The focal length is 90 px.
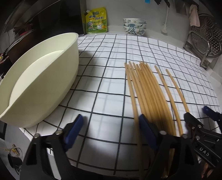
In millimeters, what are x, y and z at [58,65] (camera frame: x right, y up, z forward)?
(-65, 35, 87)

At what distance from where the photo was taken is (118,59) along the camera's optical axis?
21.3 centimetres

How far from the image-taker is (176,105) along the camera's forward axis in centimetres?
13.0

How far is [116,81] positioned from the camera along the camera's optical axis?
0.541 ft

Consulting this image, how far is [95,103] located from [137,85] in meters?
0.083

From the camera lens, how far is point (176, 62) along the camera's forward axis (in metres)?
0.225

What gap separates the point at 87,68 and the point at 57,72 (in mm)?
107

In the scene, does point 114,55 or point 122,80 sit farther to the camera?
point 114,55

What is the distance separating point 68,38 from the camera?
0.182 metres

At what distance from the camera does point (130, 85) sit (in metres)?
0.157

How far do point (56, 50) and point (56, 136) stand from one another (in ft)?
0.939

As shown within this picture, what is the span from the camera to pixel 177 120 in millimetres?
109

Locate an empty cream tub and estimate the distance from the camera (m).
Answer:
[41, 85], 0.073 m

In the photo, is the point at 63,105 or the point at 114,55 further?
the point at 114,55

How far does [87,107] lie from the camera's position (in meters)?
0.132

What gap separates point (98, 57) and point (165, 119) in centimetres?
21.7

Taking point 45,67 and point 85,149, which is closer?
point 45,67

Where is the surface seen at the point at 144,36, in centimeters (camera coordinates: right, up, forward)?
(19.6, 33.5, 39.3)
